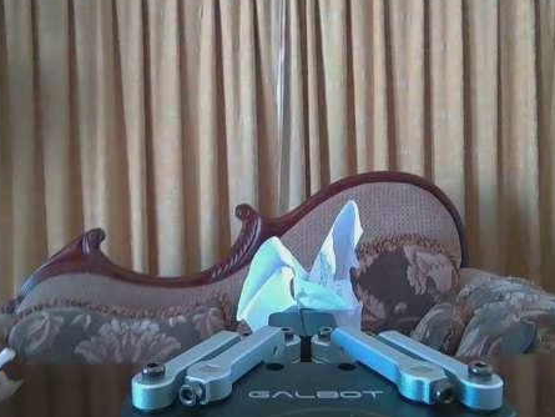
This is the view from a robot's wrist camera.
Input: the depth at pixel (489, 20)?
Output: roughly 233.6cm
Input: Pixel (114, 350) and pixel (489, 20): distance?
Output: roughly 219.6cm
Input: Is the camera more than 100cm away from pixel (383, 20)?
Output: yes
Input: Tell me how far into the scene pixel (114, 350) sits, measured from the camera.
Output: roughly 150.9cm
